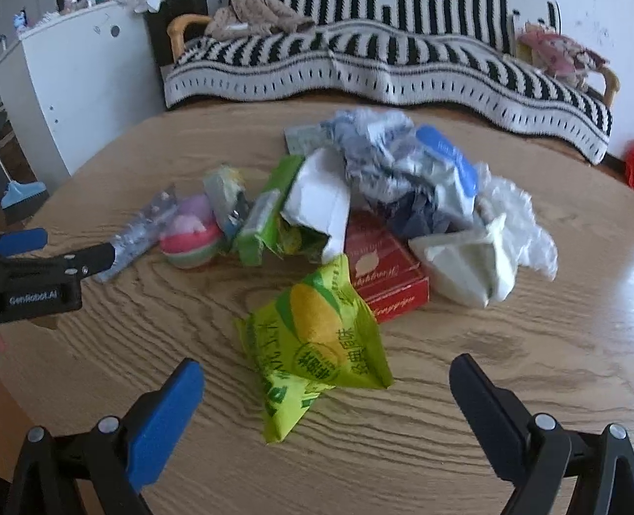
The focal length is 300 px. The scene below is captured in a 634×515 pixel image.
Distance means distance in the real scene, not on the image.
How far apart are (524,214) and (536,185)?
0.134 m

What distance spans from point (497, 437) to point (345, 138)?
22.3cm

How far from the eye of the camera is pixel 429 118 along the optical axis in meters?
0.410

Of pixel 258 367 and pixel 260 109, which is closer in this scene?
pixel 258 367

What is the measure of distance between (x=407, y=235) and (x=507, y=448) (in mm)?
158

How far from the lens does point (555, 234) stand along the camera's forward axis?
24.2 cm

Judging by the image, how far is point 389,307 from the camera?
0.176m

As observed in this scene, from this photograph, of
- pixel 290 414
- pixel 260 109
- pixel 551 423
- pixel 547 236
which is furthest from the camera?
pixel 260 109

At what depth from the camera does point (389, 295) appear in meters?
0.171

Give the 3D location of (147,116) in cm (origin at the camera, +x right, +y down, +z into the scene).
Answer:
(-93.9, -79.6, 134.7)

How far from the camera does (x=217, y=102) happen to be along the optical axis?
93.9 centimetres

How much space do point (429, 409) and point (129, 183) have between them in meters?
0.408

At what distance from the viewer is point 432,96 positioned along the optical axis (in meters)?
0.779

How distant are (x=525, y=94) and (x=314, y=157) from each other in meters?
0.903

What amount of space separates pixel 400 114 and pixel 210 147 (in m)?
0.244

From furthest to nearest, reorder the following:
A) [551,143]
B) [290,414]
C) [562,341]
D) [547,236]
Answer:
[551,143] > [547,236] > [562,341] > [290,414]

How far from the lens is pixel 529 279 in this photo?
0.208 metres

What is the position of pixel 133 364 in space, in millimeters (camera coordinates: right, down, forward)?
(-132, 74, 176)

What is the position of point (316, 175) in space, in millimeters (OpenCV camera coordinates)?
(-1, -59, 213)

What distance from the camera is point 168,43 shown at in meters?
1.218

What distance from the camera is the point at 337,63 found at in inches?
30.49

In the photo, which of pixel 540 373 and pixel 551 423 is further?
pixel 540 373

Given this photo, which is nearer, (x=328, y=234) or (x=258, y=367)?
(x=258, y=367)
